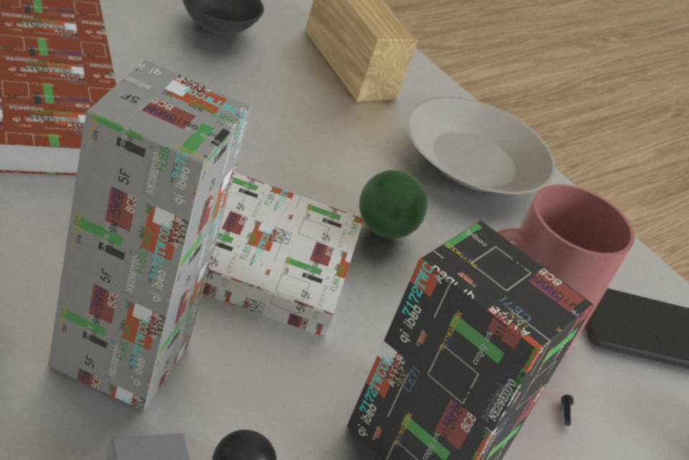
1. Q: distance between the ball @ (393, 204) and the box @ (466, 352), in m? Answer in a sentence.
Between the ball @ (393, 204) and the box @ (466, 352), the distance is 0.244 m.
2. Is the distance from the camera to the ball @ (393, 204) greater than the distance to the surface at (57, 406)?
yes
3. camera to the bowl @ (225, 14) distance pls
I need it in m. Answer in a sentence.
In this image, the depth of the bowl @ (225, 14) is roughly 1.080 m.
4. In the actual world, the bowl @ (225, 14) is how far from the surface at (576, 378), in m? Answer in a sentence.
In the real scene, the bowl @ (225, 14) and the surface at (576, 378) are separated by 0.520 m, point to point.
